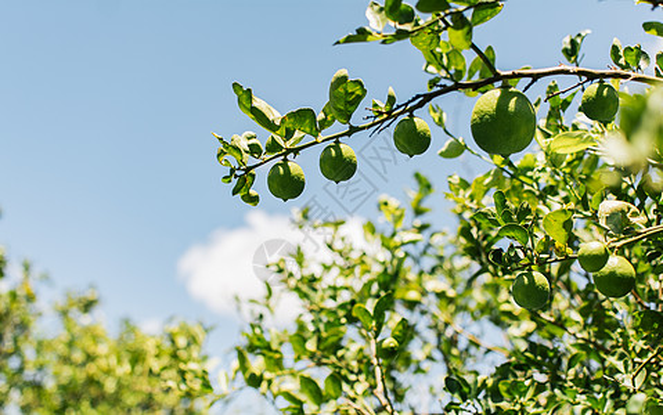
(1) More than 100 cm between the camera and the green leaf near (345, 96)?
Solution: No.
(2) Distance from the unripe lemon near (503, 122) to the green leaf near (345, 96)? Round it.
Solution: Approximately 15 cm.
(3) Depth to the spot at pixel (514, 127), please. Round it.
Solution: Approximately 58 cm.
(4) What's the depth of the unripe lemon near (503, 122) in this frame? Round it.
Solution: Approximately 58 cm.
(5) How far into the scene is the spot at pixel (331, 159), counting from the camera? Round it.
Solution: Approximately 63 cm.
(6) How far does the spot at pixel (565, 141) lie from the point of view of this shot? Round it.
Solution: Approximately 60 cm.
